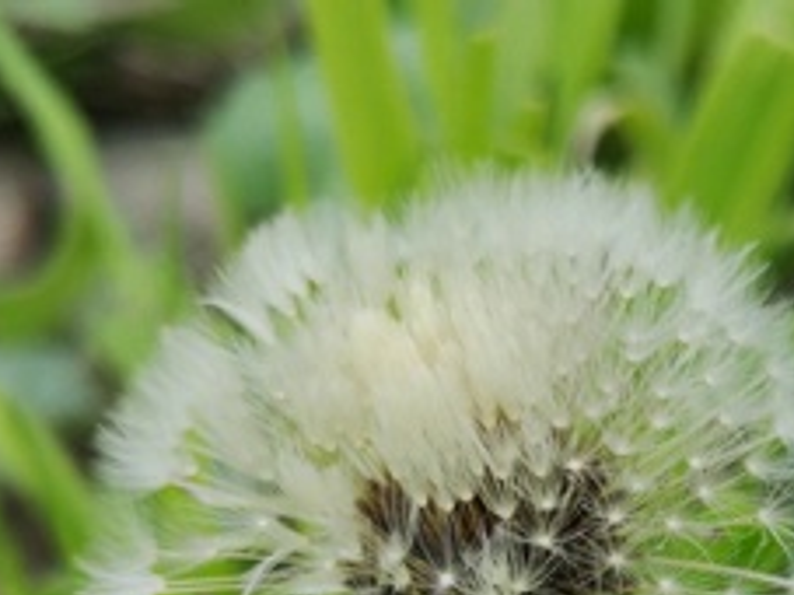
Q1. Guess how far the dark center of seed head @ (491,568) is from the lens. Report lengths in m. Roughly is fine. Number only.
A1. 0.16

